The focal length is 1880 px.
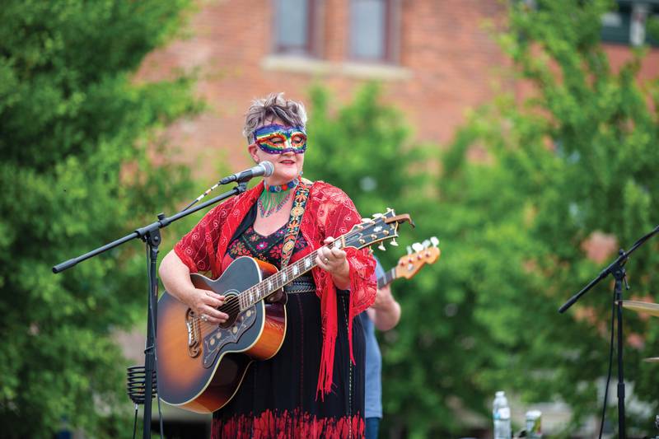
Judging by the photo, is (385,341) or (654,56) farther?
(654,56)

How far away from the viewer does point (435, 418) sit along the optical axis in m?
24.1

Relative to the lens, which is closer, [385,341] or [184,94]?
[184,94]

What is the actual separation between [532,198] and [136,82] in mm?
4802

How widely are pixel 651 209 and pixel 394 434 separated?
388 inches

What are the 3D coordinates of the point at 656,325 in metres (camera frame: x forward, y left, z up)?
(15.93, -2.78, -0.90)

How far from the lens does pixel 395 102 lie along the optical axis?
28.8 meters

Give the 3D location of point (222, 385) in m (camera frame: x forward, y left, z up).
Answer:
(8.70, 0.49, -0.77)

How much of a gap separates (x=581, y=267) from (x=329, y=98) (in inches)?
338

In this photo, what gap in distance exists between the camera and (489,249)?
2117 centimetres

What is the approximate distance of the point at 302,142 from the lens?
8.84 metres

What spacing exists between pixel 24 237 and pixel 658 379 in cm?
526

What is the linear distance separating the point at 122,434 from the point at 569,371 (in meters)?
4.23

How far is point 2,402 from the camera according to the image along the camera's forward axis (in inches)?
584

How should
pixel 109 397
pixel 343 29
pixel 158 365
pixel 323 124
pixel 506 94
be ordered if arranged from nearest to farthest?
pixel 158 365 < pixel 109 397 < pixel 506 94 < pixel 323 124 < pixel 343 29

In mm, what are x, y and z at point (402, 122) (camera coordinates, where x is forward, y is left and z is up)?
(25396, -985, 1313)

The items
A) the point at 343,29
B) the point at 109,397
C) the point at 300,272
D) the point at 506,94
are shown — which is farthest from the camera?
the point at 343,29

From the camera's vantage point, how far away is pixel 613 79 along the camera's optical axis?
714 inches

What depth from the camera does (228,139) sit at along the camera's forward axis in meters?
27.7

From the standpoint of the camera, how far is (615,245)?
684 inches

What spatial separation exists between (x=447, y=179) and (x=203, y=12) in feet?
14.8

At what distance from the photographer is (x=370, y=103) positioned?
2486 centimetres

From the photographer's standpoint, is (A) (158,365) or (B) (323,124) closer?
(A) (158,365)
